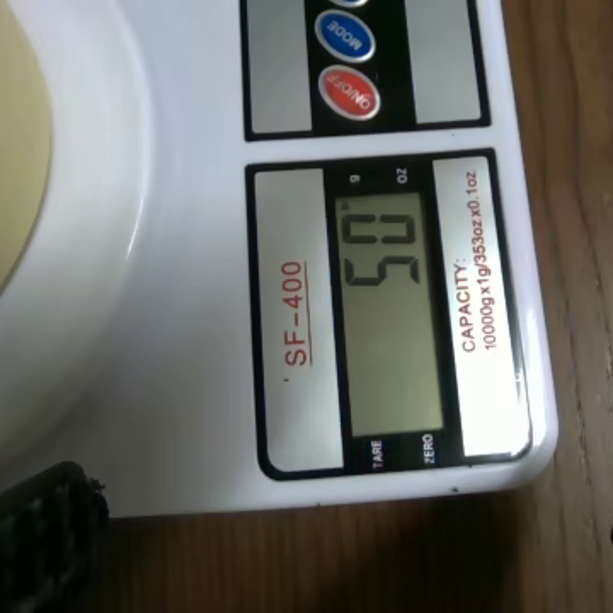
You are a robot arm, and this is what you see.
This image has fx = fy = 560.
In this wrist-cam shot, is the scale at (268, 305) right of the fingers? No
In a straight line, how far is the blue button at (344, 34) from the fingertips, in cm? About 10.4 cm
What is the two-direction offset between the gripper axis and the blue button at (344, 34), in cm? Left: 0.4 cm / up: 7.3 cm
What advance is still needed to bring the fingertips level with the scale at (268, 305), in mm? About 35 mm
